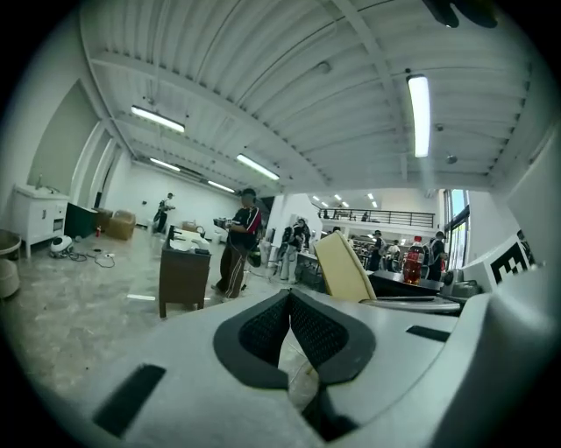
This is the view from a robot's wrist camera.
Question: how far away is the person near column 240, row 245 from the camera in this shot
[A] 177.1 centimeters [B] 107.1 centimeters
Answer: [A]

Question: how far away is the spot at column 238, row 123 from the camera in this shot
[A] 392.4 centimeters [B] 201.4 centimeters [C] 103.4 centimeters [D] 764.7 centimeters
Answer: [B]

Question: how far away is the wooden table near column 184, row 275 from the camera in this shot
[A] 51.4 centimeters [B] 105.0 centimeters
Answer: [B]

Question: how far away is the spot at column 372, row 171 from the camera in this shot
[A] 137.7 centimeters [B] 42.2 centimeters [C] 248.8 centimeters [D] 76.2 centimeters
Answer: [C]

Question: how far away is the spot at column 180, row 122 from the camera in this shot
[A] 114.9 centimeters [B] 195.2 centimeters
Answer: [B]

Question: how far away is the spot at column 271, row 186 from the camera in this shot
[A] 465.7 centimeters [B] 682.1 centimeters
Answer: [A]

